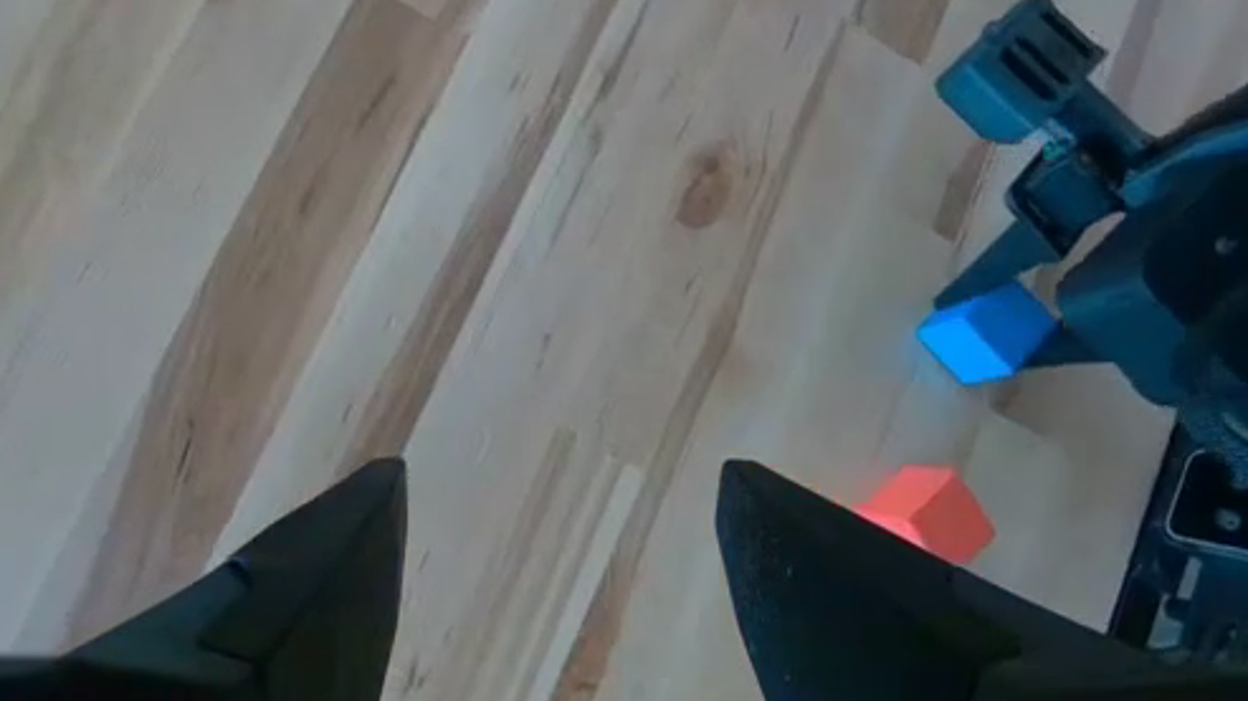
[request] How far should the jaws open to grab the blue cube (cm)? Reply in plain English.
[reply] About 4.1 centimeters.
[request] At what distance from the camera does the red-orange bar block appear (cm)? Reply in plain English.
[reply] Close to 30.2 centimeters.
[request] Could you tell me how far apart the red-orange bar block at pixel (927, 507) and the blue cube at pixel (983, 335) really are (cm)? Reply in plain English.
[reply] It's about 7.0 centimeters.
